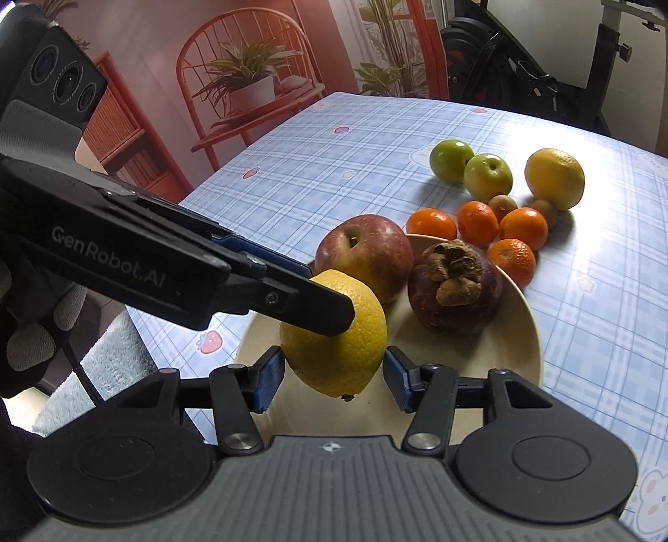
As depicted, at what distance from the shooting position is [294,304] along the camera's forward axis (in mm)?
120

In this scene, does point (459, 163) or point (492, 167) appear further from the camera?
point (459, 163)

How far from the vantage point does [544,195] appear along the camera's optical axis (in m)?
0.220

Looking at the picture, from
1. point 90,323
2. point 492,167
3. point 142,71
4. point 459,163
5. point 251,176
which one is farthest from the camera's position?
point 90,323

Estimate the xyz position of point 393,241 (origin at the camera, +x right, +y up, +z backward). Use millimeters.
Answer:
(38, 22, -190)

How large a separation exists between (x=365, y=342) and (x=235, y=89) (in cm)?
91.4

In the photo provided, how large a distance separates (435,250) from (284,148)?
0.391 m

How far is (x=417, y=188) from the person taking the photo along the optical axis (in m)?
0.308

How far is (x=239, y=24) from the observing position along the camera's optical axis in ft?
2.089

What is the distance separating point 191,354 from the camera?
259 mm

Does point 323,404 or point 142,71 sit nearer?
point 323,404

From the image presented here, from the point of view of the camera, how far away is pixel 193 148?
835mm

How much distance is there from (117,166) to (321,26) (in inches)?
29.66

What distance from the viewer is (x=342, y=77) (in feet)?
2.840

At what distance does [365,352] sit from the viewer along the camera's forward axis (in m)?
0.125

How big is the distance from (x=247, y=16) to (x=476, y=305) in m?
0.942

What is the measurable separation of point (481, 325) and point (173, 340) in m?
0.271

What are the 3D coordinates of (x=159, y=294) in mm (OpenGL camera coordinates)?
(-46, -5, -75)

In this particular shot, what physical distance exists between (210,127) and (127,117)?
0.266 m

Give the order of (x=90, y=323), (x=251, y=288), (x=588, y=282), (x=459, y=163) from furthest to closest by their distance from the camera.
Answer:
(x=90, y=323)
(x=459, y=163)
(x=588, y=282)
(x=251, y=288)

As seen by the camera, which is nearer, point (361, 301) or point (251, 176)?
point (361, 301)

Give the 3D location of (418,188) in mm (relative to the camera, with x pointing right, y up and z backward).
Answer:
(91, 92, -308)

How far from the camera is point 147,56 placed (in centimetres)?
58.8
